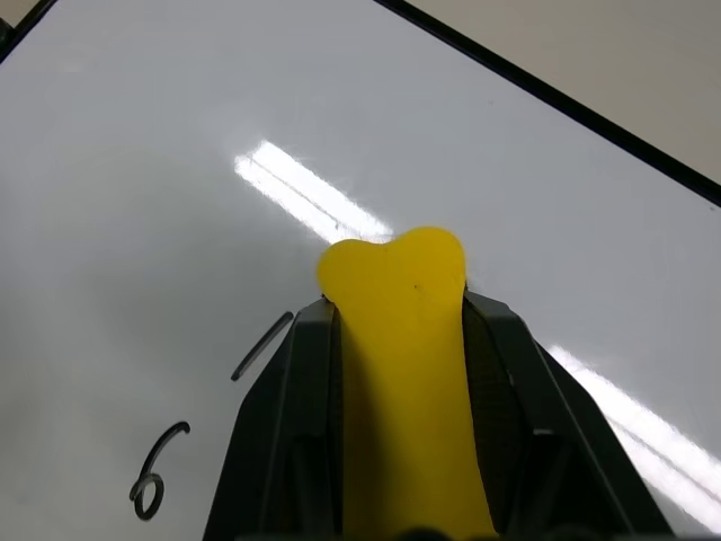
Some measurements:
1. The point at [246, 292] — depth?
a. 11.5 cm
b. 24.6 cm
a. 11.5 cm
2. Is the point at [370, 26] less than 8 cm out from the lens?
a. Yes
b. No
b. No
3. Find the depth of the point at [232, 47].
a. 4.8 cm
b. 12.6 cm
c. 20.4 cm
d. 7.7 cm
b. 12.6 cm
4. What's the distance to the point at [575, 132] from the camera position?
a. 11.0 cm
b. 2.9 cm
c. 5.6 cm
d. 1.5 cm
a. 11.0 cm
